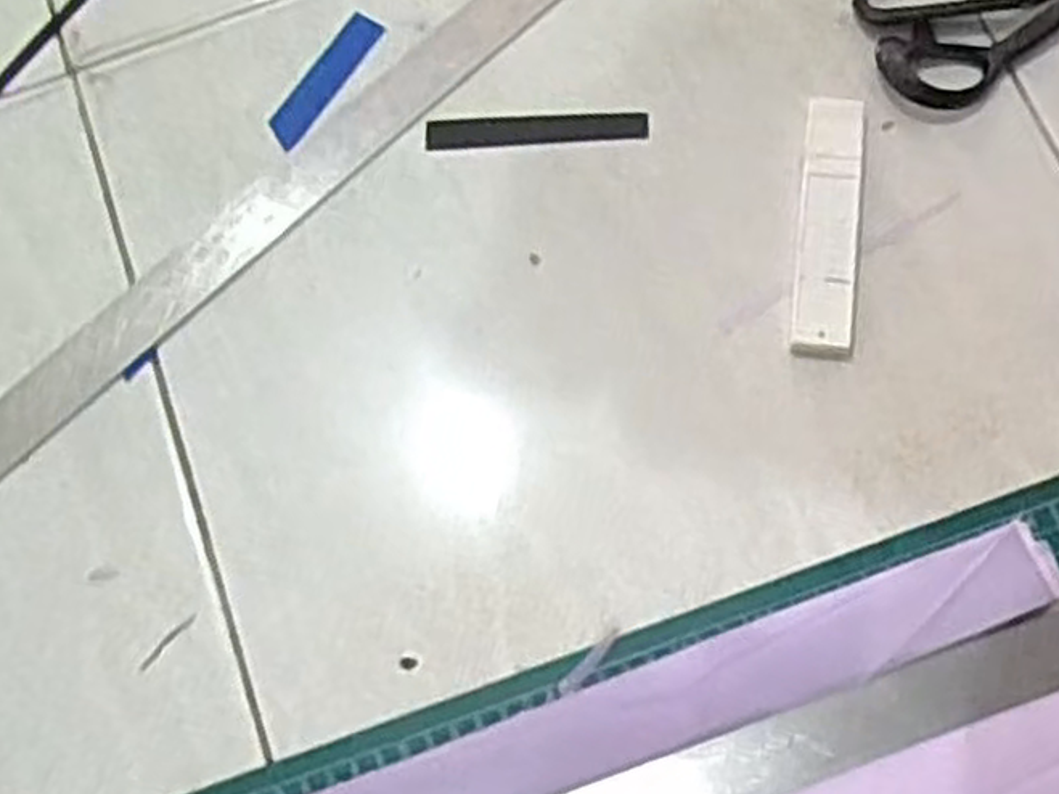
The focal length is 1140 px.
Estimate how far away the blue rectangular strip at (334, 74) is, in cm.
52.7
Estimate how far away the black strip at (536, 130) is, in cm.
51.6
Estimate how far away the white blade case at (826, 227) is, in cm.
49.2
